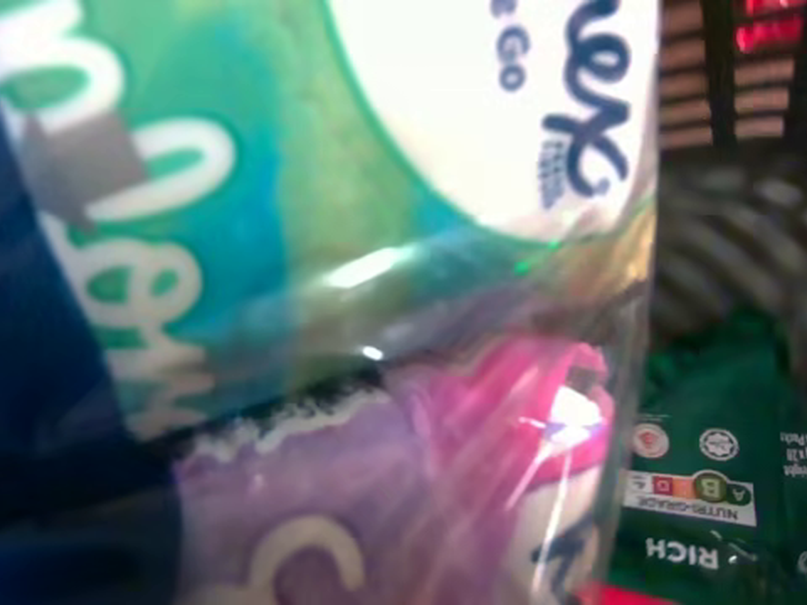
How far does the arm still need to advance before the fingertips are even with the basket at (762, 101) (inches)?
approx. 8 in
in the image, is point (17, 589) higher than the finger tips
no
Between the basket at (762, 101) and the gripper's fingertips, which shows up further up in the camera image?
the basket at (762, 101)
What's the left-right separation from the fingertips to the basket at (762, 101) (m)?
0.21 m right
